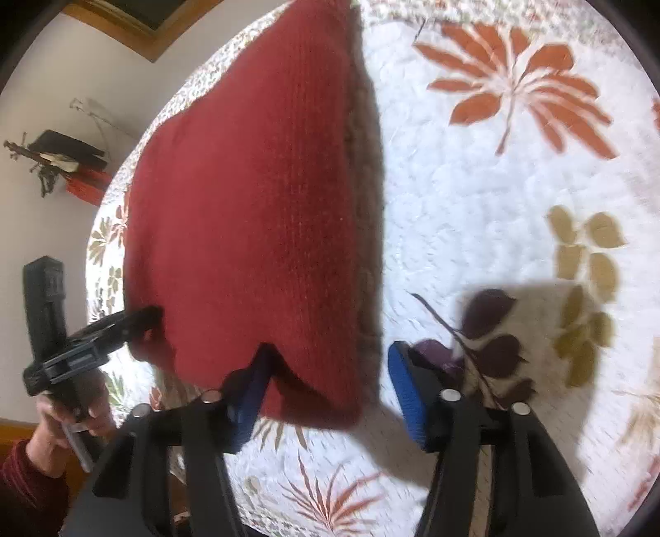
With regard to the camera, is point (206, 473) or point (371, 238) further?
point (371, 238)

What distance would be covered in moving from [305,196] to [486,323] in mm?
84

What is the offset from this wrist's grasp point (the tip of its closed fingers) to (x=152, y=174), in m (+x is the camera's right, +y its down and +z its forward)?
(-0.148, -0.125, 0.030)

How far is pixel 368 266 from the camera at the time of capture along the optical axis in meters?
0.106

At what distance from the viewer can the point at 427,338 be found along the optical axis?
9.4 cm

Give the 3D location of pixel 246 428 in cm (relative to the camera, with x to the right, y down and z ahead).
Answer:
(-2.6, 4.6, 6.6)

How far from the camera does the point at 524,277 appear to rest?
74 millimetres

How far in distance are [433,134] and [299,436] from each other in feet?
0.539

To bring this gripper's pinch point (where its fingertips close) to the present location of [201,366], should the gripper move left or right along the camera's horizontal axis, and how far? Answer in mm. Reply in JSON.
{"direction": "left", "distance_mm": 81}

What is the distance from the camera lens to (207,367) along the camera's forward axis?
0.135 metres

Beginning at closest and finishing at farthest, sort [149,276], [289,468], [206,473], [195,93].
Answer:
[206,473] → [289,468] → [149,276] → [195,93]

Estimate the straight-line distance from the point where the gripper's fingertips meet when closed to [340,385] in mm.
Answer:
30

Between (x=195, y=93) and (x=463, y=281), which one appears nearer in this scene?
(x=463, y=281)

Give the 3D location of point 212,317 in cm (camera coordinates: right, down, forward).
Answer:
(-6.5, 2.0, 12.9)

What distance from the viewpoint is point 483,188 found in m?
0.083

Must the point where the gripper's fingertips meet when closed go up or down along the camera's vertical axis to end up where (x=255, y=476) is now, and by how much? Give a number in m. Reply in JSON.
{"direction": "down", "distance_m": 0.100}

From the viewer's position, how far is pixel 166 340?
6.18 inches

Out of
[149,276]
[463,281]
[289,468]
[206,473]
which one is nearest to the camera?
[206,473]

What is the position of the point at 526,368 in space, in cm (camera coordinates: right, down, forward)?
(7.6, 3.4, 7.1)

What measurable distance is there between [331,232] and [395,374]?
2.33 inches

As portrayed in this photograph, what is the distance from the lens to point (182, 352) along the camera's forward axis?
0.479ft

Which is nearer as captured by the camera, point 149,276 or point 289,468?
point 289,468

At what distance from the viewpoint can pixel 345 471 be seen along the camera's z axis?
3.99 inches

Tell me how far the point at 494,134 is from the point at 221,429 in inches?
6.01

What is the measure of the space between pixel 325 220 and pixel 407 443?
101 mm

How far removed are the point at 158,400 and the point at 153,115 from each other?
258.1 centimetres

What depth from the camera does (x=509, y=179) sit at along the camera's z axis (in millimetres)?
78
